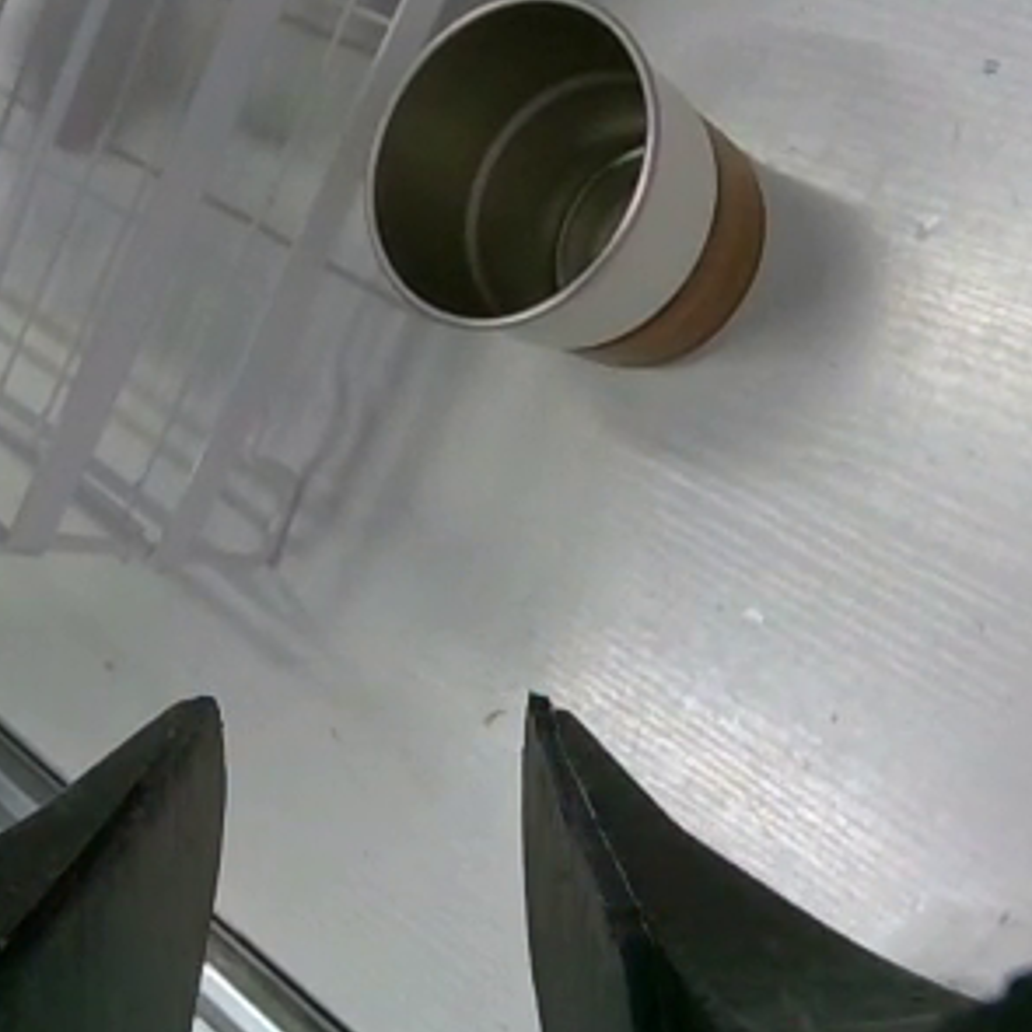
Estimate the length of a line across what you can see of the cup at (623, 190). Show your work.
Real span ≈ 9.8 cm
Edges: (383, 130), (763, 225)
Span in the image = √((763 - 383)² + (225 - 130)²) = 392 px
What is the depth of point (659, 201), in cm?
29.8
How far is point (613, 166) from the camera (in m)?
0.389
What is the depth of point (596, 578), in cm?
38.6
